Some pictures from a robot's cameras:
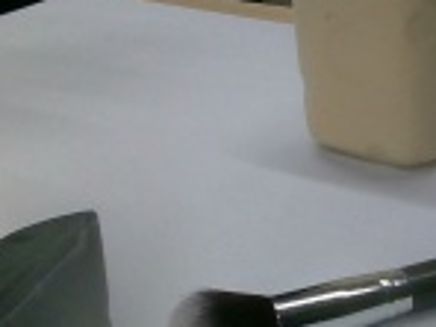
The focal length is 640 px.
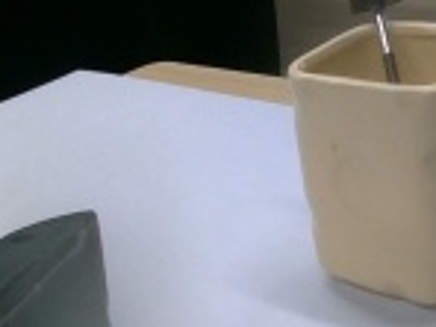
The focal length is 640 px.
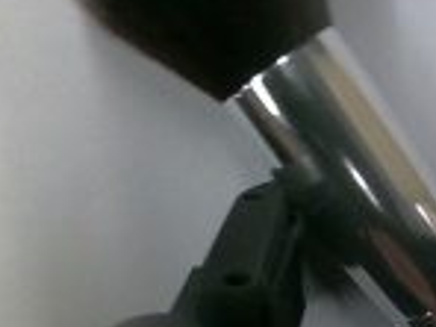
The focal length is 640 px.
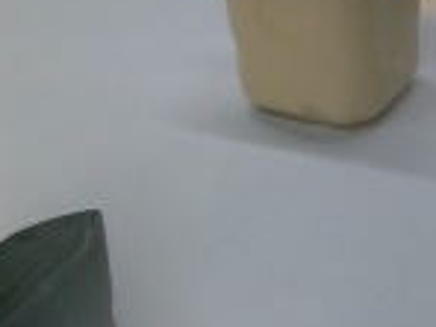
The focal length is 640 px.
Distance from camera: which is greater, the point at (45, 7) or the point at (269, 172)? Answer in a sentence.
Comparing how far the point at (45, 7) and the point at (269, 172) are from the camera, the farther is the point at (45, 7).

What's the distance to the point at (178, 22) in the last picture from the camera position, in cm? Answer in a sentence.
Measured from the camera, the point at (178, 22) in the last picture is 48.9 centimetres away.

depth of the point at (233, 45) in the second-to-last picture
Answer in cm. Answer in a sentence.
The distance between the lens and the point at (233, 45) in the second-to-last picture is 8.6 centimetres.

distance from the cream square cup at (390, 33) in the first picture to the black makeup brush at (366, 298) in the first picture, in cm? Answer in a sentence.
Going straight from the cream square cup at (390, 33) in the first picture to the black makeup brush at (366, 298) in the first picture covers 12.6 centimetres.

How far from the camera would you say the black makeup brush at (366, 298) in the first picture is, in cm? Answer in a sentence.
The estimated depth of the black makeup brush at (366, 298) in the first picture from the camera is 22.5 centimetres.

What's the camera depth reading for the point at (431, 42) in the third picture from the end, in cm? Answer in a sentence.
From the look of it, the point at (431, 42) in the third picture from the end is 29.4 centimetres from the camera.

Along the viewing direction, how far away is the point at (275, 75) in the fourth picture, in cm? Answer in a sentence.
Looking through the camera, the point at (275, 75) in the fourth picture is about 32.4 centimetres away.

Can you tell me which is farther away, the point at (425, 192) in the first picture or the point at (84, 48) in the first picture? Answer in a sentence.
Depth comparison of the point at (425, 192) in the first picture and the point at (84, 48) in the first picture: the farther is the point at (84, 48) in the first picture.

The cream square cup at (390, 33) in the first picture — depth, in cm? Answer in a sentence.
Measured from the camera, the cream square cup at (390, 33) in the first picture is 28.5 centimetres away.

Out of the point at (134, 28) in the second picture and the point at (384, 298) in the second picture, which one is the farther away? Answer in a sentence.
Seen from the camera, of the point at (134, 28) in the second picture and the point at (384, 298) in the second picture the further one is the point at (134, 28) in the second picture.

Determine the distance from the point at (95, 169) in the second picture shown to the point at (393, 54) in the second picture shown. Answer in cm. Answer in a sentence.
The distance separating the point at (95, 169) in the second picture shown and the point at (393, 54) in the second picture shown is roughly 26.4 centimetres.

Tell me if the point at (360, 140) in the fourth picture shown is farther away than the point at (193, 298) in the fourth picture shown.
Yes.

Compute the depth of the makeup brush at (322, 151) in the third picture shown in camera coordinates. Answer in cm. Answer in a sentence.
The makeup brush at (322, 151) in the third picture shown sits 7.4 centimetres from the camera.

